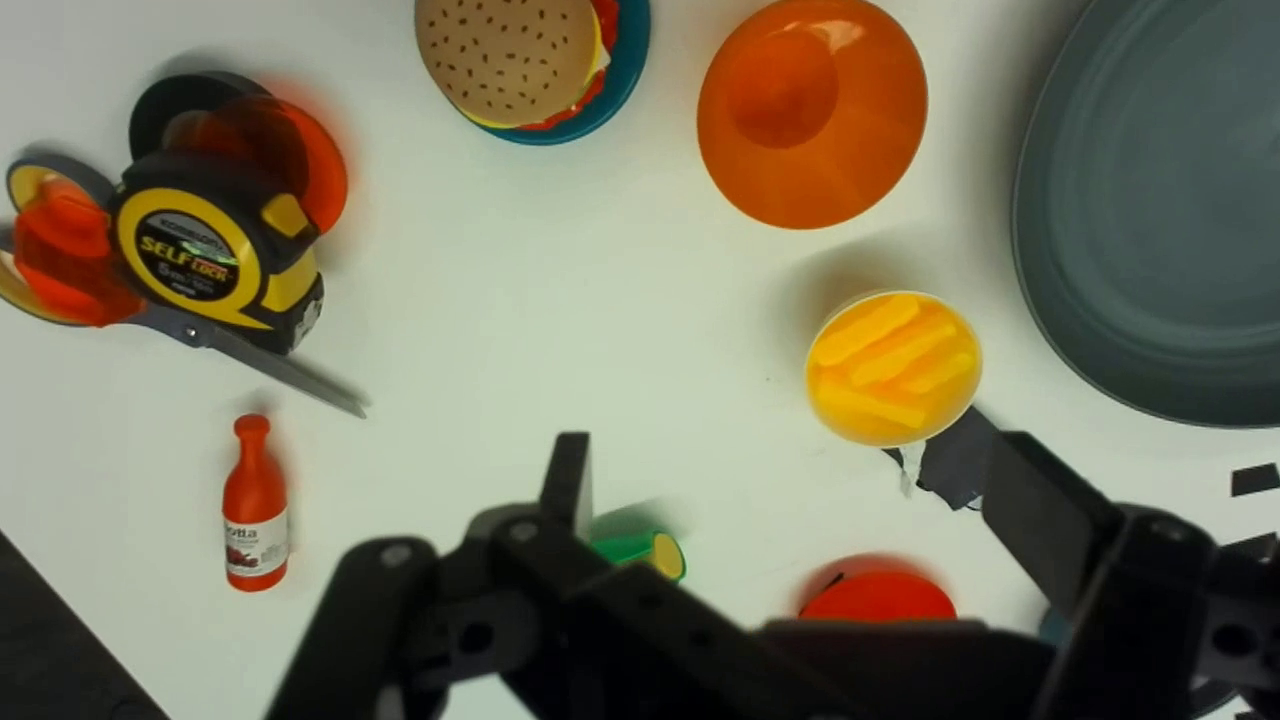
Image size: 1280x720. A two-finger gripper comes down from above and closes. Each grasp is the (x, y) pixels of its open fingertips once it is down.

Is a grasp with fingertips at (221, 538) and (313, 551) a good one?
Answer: Yes

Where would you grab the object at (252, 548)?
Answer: [[220, 490], [304, 502]]

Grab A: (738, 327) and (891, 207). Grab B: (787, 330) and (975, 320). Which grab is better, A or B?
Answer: B

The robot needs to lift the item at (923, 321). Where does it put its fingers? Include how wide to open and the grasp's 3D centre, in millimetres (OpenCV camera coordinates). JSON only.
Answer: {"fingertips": [[793, 386], [966, 303]], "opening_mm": 90, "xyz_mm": [115, -8, 360]}

